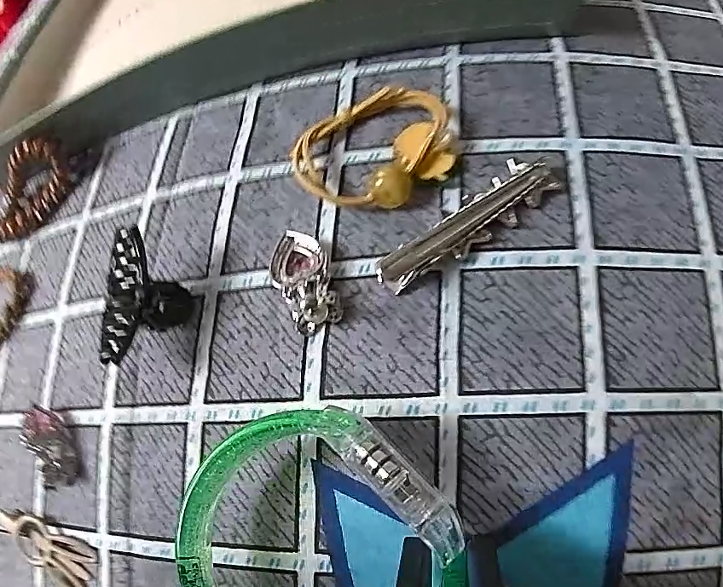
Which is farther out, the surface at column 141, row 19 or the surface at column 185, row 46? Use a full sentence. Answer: Between the surface at column 185, row 46 and the surface at column 141, row 19, the one that lies farther from the camera is the surface at column 141, row 19.
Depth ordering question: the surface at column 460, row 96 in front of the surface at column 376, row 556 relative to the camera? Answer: No.
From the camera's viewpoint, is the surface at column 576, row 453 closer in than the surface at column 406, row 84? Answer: Yes.
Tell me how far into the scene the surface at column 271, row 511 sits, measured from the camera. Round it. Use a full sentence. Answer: The camera is separated from the surface at column 271, row 511 by 0.14 m.
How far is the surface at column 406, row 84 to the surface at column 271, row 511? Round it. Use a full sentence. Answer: The distance of the surface at column 406, row 84 from the surface at column 271, row 511 is about 0.15 m.
